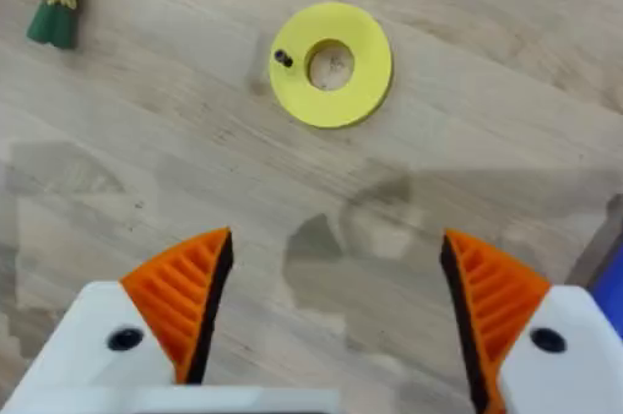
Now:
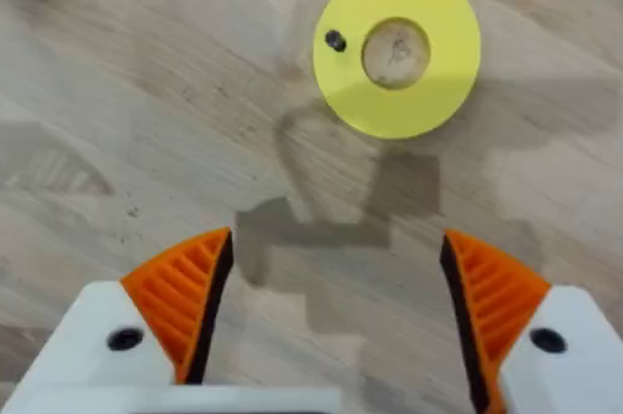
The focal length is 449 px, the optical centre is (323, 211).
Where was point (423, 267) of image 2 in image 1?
[370, 233]
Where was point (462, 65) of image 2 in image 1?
[379, 70]
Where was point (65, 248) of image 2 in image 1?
[86, 238]
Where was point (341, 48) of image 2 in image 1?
[288, 64]
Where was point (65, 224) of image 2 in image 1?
[87, 219]
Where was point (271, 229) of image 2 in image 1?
[247, 210]
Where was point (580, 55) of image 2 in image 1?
[470, 57]
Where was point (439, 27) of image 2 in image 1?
[358, 43]
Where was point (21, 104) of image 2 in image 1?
[58, 128]
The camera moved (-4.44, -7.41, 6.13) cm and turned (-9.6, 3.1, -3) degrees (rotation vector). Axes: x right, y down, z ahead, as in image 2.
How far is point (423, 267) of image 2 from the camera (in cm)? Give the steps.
Same point in image 1: (370, 233)
Lens distortion: small
Corrected for the turn = (370, 233) rotated by (9.6, -3.1, 3) degrees = (346, 159)
Shift in y = 159 - 267 = -108 px
Pixels from centre = 159 - 211 = -52 px
Depth = (focal length * move down - pixels from centre * move ahead) / shift = (449 * (-7.41) - (-52) * 6.13) / (-108) = (-3327.09 - (-318.76)) / (-108) = -3008.33 / (-108) = 27.9 cm
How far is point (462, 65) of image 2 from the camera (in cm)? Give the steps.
Same point in image 1: (379, 70)
Lens distortion: small
Corrected for the turn = (379, 70) rotated by (9.6, -3.1, 3) degrees = (367, -14)
Shift in x = 367 - 462 = -95 px
Pixels from centre = 367 - 323 = 44 px
Depth = (focal length * move right - pixels from centre * move ahead) / shift = (449 * (-4.44) - 44 * 6.13) / (-95) = (-1993.56 - 269.72) / (-95) = -2263.28 / (-95) = 23.8 cm
